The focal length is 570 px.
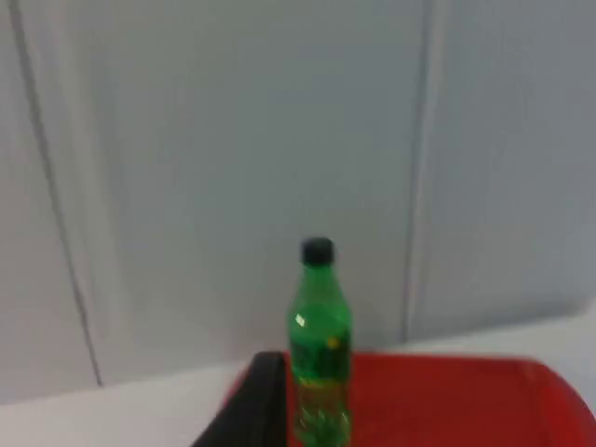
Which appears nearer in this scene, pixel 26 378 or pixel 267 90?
pixel 267 90

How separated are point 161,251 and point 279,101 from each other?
21.2cm

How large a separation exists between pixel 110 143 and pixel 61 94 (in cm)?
6.2

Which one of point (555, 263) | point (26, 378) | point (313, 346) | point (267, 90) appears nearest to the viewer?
point (313, 346)

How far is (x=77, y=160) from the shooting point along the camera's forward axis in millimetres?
573

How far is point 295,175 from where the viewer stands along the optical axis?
630 mm

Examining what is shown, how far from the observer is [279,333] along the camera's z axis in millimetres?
725

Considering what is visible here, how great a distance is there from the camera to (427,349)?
739 millimetres

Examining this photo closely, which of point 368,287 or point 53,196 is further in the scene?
point 368,287

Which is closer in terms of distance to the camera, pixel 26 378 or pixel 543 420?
pixel 543 420

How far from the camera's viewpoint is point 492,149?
0.664 meters

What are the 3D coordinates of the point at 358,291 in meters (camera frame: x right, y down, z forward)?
(0.072, 0.074, 0.722)

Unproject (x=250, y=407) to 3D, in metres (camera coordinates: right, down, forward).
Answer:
(-0.008, 0.028, 0.092)

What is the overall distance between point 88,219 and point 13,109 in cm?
12.7

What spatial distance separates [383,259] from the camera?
2.320 feet

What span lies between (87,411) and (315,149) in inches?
15.46

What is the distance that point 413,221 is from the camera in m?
0.690

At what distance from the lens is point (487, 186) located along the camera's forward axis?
688 millimetres

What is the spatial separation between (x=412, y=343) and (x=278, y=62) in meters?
0.414

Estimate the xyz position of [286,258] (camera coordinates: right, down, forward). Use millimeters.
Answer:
(-18, 29, 677)

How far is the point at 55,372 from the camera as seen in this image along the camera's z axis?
26.64 inches

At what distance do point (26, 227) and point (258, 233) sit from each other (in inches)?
9.48

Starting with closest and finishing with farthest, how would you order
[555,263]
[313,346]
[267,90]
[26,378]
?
[313,346], [267,90], [26,378], [555,263]
